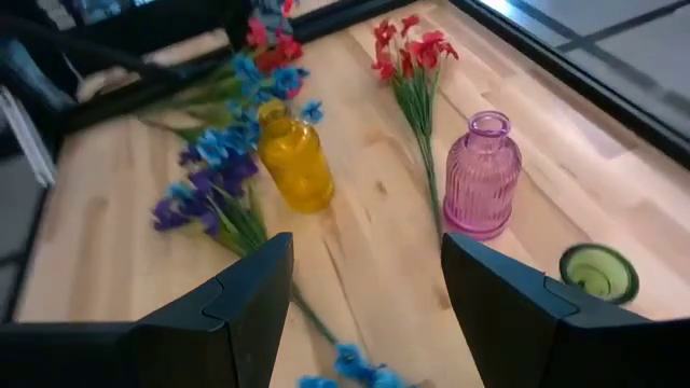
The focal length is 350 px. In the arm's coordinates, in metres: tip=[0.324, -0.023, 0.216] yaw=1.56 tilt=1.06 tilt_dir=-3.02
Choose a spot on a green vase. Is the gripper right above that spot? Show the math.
Green vase: pixel (598, 273)
Where the gripper would land: below the image
Error right in the image ≈ 0.108 m
Error up in the image ≈ 0.030 m
Image right, in the arm's axes = (cos(yaw), sin(yaw)) = (cos(1.56), sin(1.56)) = (0.011, 1.000)
Image up, in the arm's axes = (-sin(yaw), cos(yaw)) = (-1.000, 0.011)
Move = error right * image right + error up * image up = 0.108 * (0.011, 1.000) + 0.030 * (-1.000, 0.011) = (-0.029, 0.108) m
Goal = tip + move = (0.324, -0.023) + (-0.029, 0.108) = (0.295, 0.085) m
Distance to move = sqrt((-0.029)^2 + 0.108^2) = 0.112 m
Lined up (within 0.02 m)? 0.112 >= 0.02, so no
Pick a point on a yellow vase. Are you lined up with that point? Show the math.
Yellow vase: pixel (293, 162)
Where the gripper would land: below the image
Error right in the image ≈ -0.092 m
Error up in the image ≈ 0.187 m
Image right, in the arm's axes = (cos(yaw), sin(yaw)) = (cos(1.56), sin(1.56)) = (0.011, 1.000)
Image up, in the arm's axes = (-sin(yaw), cos(yaw)) = (-1.000, 0.011)
Move = error right * image right + error up * image up = -0.092 * (0.011, 1.000) + 0.187 * (-1.000, 0.011) = (-0.188, -0.090) m
Goal = tip + move = (0.324, -0.023) + (-0.188, -0.090) = (0.136, -0.113) m
Distance to move = sqrt((-0.188)^2 + (-0.090)^2) = 0.208 m
Lined up (within 0.02 m)? 0.208 >= 0.02, so no
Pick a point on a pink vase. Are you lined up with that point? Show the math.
Pink vase: pixel (482, 177)
Where the gripper would land: below the image
Error right in the image ≈ 0.075 m
Error up in the image ≈ 0.136 m
Image right, in the arm's axes = (cos(yaw), sin(yaw)) = (cos(1.56), sin(1.56)) = (0.011, 1.000)
Image up, in the arm's axes = (-sin(yaw), cos(yaw)) = (-1.000, 0.011)
Move = error right * image right + error up * image up = 0.075 * (0.011, 1.000) + 0.136 * (-1.000, 0.011) = (-0.135, 0.076) m
Goal = tip + move = (0.324, -0.023) + (-0.135, 0.076) = (0.189, 0.053) m
Distance to move = sqrt((-0.135)^2 + 0.076^2) = 0.155 m
Lined up (within 0.02 m)? 0.155 >= 0.02, so no
